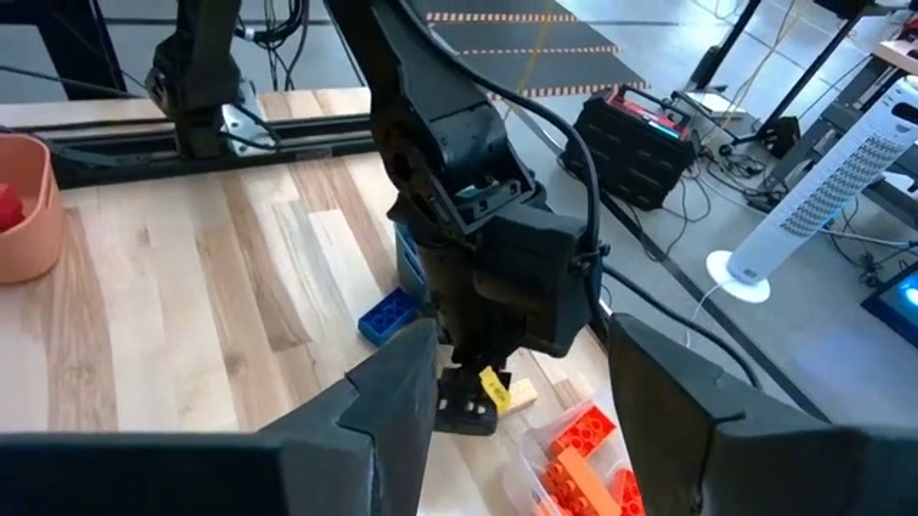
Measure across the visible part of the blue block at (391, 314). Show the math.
Actual span ≈ 7.1 cm
Edges: (364, 337), (413, 297)
Span in pixels = sqrt((413 - 364)^2 + (337 - 297)^2) = 63 px
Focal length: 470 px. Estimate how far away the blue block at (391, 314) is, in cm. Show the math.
Distance = focal length * actual span / span in pixels = 470 * 7.1 / 63 = 53.0 cm
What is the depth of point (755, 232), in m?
2.141
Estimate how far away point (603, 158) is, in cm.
238.6
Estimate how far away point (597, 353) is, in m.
0.566
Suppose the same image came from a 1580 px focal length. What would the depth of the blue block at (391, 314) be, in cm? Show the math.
Distance = focal length * actual span / span in pixels = 1580 * 7.1 / 63 = 178.1 cm
